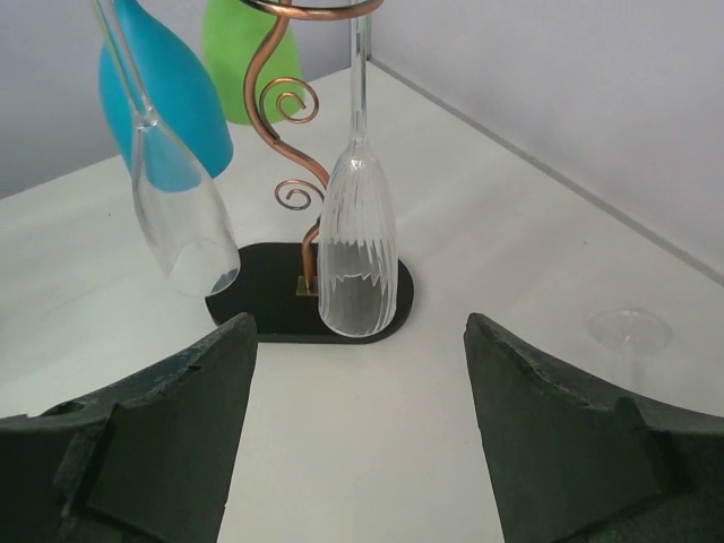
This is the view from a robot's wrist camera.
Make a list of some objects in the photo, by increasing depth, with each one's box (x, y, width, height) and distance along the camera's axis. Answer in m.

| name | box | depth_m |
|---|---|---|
| clear wine glass | [93, 0, 147, 296] | 0.272 |
| blue glass | [100, 0, 133, 178] | 0.283 |
| green glass | [202, 0, 102, 124] | 0.331 |
| clear wine glass | [588, 309, 85, 80] | 0.460 |

